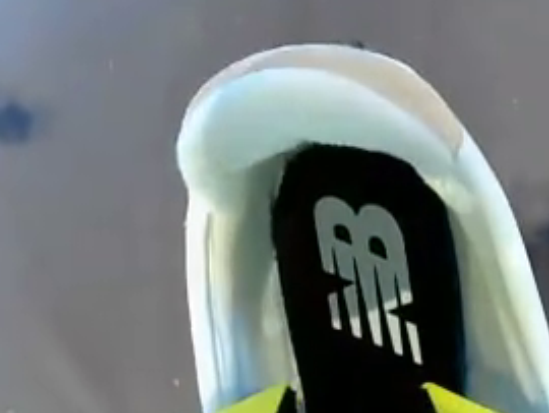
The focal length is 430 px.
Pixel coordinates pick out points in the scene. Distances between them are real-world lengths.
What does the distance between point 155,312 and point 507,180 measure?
6.81 inches

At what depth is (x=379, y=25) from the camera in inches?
7.05

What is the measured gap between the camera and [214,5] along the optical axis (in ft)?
0.669

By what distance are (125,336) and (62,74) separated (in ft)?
0.513

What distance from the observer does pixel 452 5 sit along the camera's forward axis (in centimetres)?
17.0

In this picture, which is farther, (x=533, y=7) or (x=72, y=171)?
(x=72, y=171)

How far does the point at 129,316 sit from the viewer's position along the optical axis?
0.207 metres

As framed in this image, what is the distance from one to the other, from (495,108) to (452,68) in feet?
0.085

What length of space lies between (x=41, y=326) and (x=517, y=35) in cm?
29.8

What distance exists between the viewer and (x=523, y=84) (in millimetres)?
159

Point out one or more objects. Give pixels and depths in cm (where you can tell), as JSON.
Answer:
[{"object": "shoe", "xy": [324, 123]}, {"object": "black insole", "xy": [362, 298], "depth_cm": 11.6}]

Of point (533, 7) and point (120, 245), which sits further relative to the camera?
point (120, 245)

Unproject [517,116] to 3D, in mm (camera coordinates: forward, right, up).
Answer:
(159, 102, 40)

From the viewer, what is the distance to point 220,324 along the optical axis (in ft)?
0.368

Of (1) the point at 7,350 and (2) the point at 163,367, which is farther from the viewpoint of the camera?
(1) the point at 7,350

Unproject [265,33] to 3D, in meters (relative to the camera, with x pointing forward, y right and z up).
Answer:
(0.194, -0.007, 0.082)

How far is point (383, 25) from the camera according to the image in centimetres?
17.8

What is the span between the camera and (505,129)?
0.161 m
